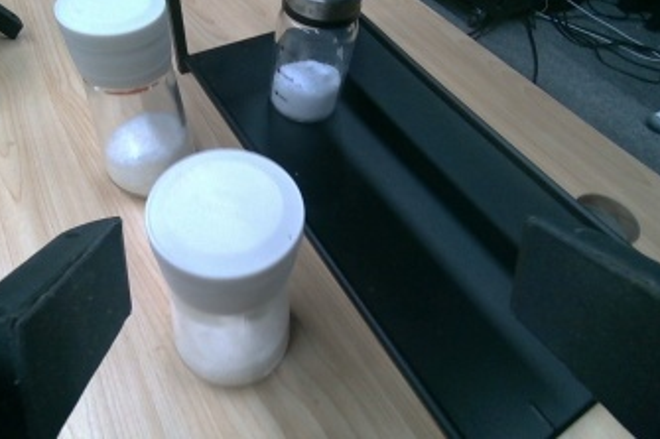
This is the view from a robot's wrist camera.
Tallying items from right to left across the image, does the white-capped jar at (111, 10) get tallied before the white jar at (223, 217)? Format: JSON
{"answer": "no"}
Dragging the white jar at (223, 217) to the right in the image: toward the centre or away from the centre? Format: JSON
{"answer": "toward the centre"}
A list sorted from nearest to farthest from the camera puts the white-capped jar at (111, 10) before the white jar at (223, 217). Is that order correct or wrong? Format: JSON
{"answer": "wrong"}
